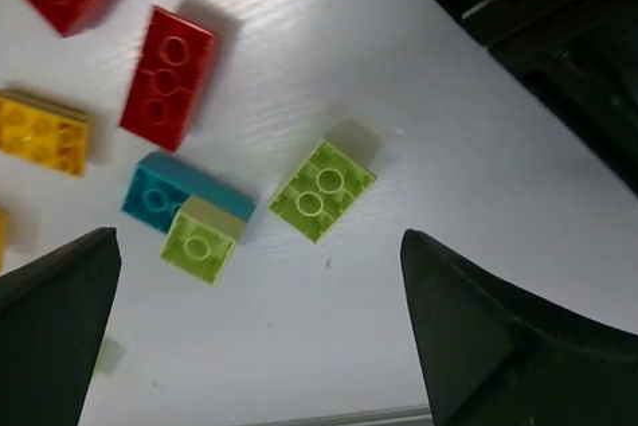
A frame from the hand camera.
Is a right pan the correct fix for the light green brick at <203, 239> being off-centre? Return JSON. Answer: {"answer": "no"}
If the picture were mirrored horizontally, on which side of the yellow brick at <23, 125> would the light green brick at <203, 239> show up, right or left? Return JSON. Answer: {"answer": "left"}
